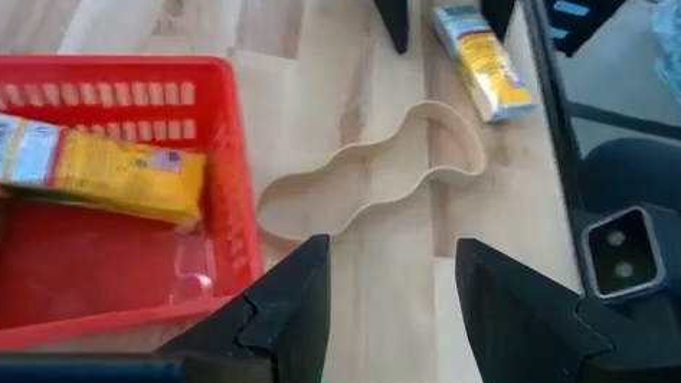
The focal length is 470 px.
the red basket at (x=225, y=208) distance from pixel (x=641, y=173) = 27.6 in
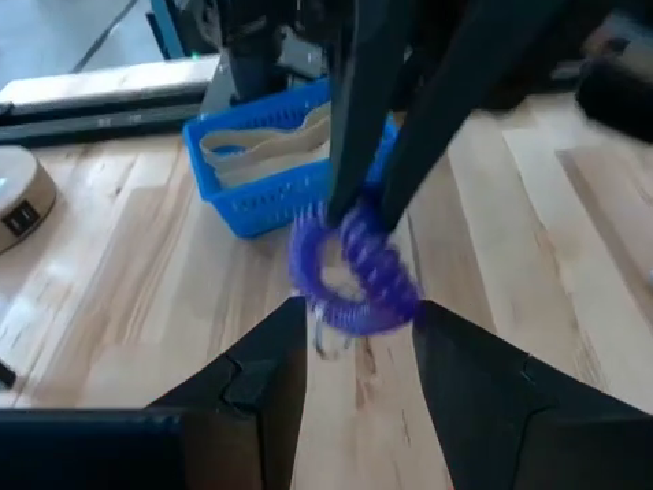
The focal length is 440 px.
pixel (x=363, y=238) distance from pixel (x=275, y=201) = 9.8 in
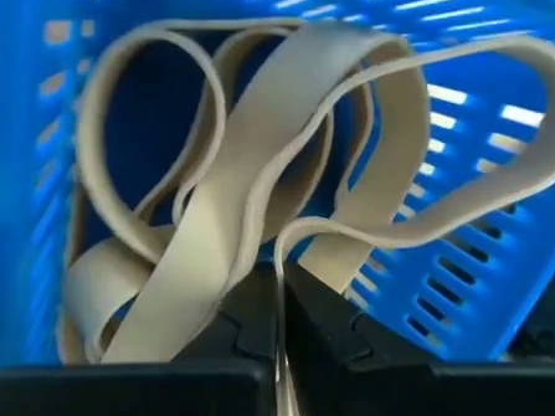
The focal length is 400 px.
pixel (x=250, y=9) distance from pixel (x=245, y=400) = 3.7 in
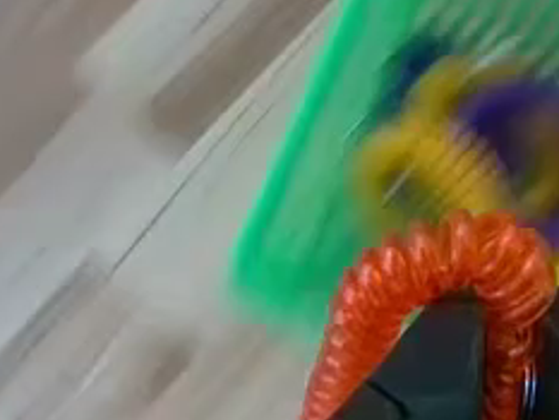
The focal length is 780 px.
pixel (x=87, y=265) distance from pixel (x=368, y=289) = 5.9 in
